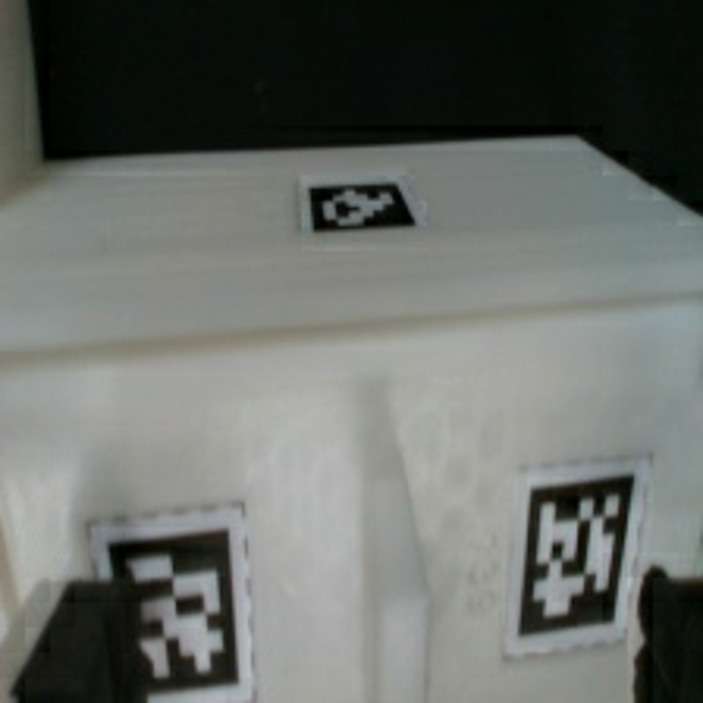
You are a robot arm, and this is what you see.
[INFO] point 497,127 vs the cabinet at 346,346 nearer camera: the cabinet at 346,346
[INFO] point 588,629 vs point 469,42 nearer camera: point 588,629
[INFO] point 362,48 vs point 164,513 nearer camera: point 164,513
